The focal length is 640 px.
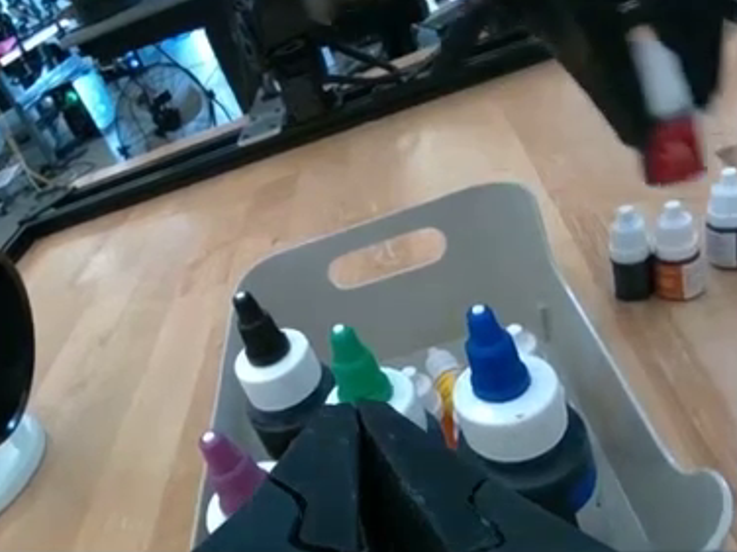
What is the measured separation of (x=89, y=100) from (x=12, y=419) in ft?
12.382

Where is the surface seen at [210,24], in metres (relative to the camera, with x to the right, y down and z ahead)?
(-0.264, -0.420, 1.054)

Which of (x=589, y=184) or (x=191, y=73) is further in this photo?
(x=191, y=73)

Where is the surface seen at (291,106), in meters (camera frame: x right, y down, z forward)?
(-0.082, -0.177, 0.668)

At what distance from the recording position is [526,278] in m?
0.301

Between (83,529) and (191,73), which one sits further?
(191,73)

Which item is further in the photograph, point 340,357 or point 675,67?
point 675,67

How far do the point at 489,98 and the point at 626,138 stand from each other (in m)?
0.405

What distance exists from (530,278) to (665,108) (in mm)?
107

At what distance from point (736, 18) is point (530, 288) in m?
0.407

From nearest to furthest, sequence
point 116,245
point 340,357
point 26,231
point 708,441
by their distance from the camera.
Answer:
1. point 340,357
2. point 708,441
3. point 116,245
4. point 26,231

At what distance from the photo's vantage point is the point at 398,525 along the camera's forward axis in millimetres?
78

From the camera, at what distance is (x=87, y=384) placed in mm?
424

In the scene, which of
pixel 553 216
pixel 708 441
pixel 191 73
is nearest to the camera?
pixel 708 441

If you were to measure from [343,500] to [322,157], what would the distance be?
57.2cm

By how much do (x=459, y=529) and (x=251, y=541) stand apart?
21 millimetres

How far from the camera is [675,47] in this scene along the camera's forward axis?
0.681 ft

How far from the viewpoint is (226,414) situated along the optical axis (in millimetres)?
227

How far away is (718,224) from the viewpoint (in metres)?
0.312

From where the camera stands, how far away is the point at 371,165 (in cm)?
56.9

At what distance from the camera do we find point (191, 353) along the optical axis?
41.3 cm

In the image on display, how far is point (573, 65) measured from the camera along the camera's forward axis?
207 mm

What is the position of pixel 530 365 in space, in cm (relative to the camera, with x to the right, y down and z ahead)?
(4.2, 2.3, 17.1)
